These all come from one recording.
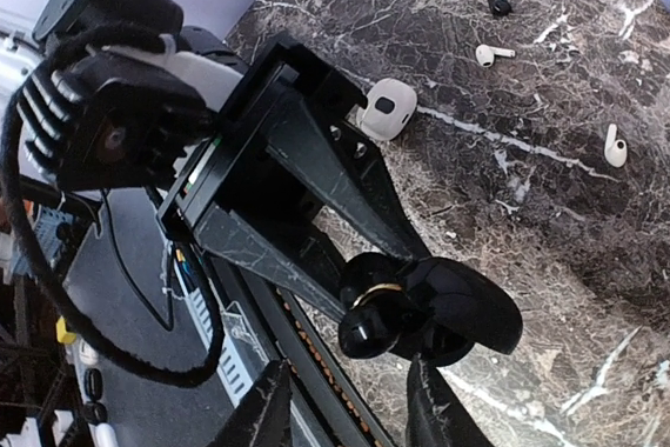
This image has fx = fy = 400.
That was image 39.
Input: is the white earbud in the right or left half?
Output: right
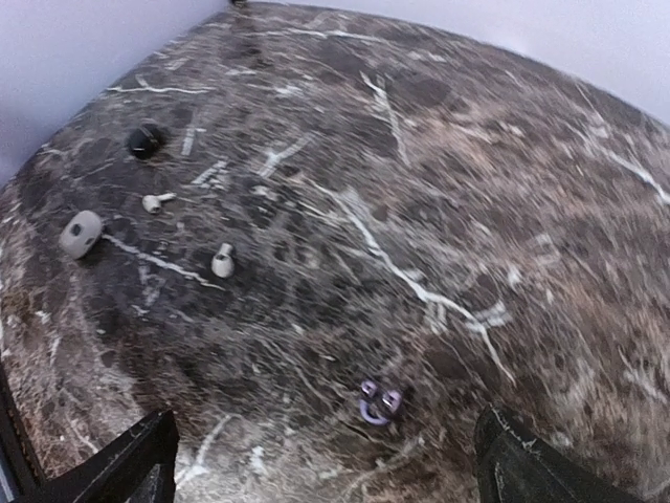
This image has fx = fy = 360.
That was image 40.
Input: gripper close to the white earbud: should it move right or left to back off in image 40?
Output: right
